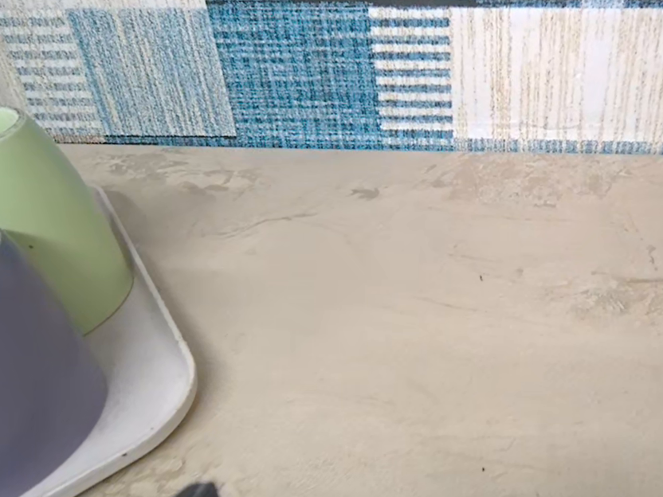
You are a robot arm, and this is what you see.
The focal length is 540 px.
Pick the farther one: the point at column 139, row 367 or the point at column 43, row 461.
the point at column 139, row 367
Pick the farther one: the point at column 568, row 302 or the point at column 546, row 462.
the point at column 568, row 302
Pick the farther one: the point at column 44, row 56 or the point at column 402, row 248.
the point at column 44, row 56
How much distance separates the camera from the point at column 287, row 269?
36.6 cm
